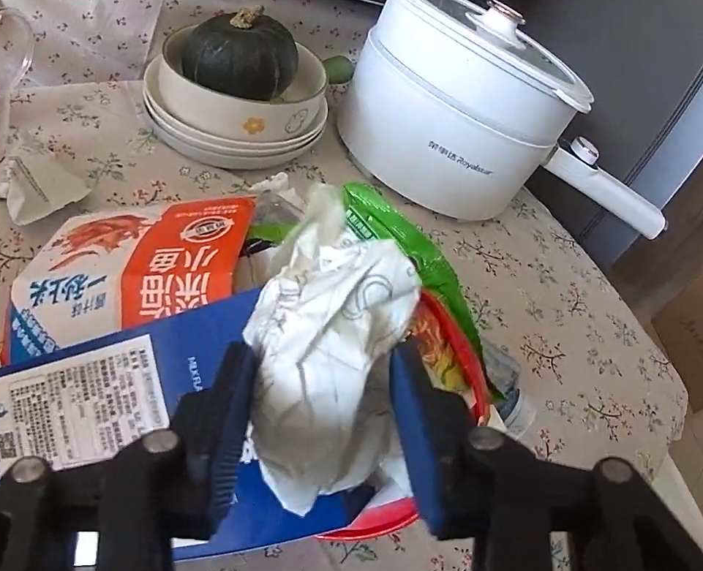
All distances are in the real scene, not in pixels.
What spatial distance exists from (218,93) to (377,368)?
0.264 meters

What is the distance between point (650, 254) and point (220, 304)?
0.818m

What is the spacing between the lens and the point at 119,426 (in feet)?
0.455

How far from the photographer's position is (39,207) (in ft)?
0.802

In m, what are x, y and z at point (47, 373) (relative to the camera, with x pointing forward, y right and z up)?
(0.145, -0.117, -0.037)

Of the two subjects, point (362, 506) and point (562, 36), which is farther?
point (562, 36)

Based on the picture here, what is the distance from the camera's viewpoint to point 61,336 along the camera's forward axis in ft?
0.569

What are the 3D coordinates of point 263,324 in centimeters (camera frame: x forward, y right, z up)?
(12.0, -2.4, -1.1)

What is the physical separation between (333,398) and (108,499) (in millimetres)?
61

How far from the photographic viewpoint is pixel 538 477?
72 millimetres

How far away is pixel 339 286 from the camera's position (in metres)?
0.118

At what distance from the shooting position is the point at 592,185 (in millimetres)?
449

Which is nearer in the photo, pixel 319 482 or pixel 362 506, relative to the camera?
pixel 319 482

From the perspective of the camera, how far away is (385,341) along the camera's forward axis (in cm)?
11.9

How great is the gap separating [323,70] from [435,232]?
185 millimetres

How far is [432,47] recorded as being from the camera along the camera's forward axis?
1.060ft

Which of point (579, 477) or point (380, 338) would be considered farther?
point (380, 338)

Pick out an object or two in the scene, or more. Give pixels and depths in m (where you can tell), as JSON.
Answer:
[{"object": "blue carton", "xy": [98, 397], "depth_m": 0.142}, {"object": "orange-and-white snack bag", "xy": [136, 273], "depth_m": 0.181}, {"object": "green wrapper", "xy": [399, 237]}, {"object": "crumpled white paper", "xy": [332, 310], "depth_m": 0.114}, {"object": "dark squash", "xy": [241, 49], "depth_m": 0.305}]
